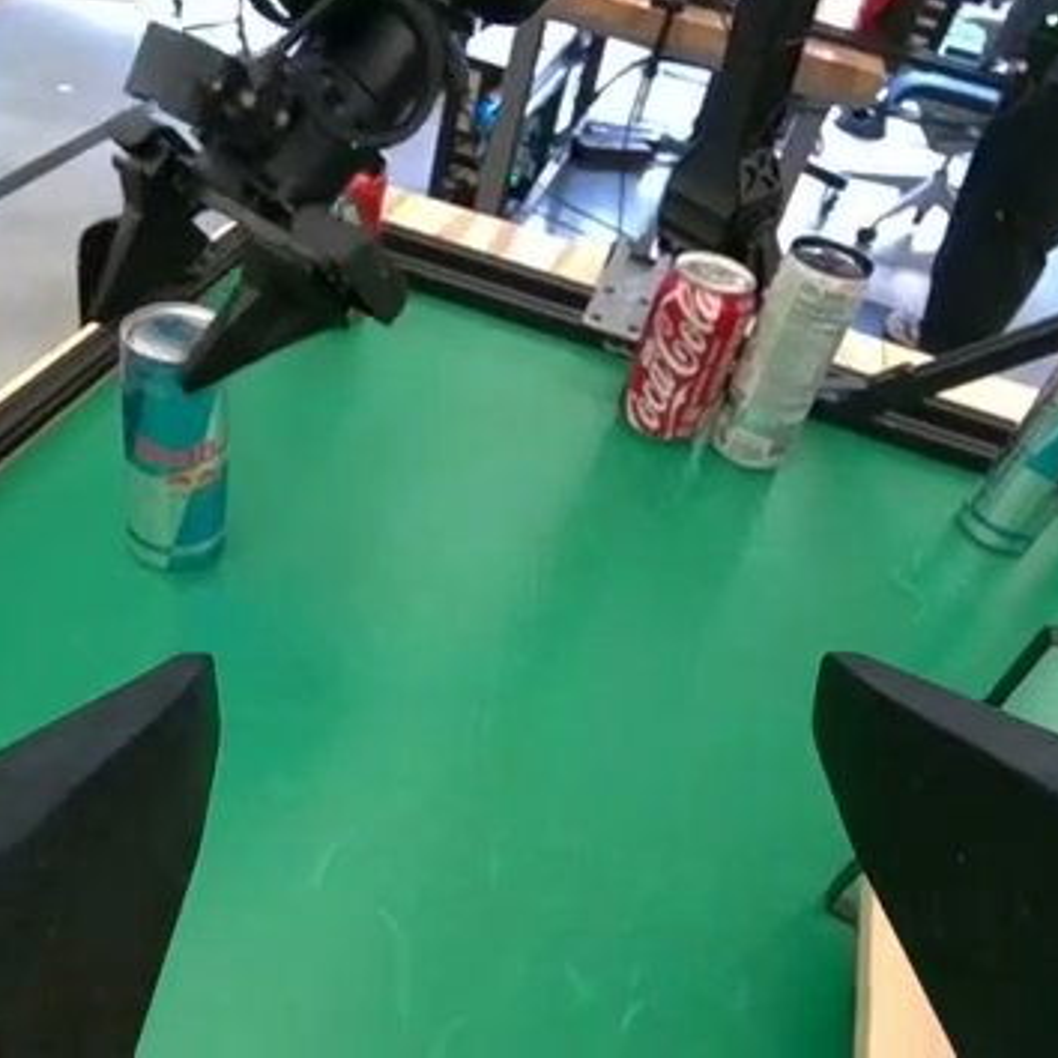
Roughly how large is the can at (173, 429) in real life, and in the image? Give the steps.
Real size ≈ 13.9 cm
Endpoints: (166, 302), (181, 565)
Size in the image = √((181 − 166)² + (565 − 302)²) = 263 px
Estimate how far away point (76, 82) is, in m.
3.276
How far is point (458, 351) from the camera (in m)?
0.746
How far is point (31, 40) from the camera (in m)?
3.518
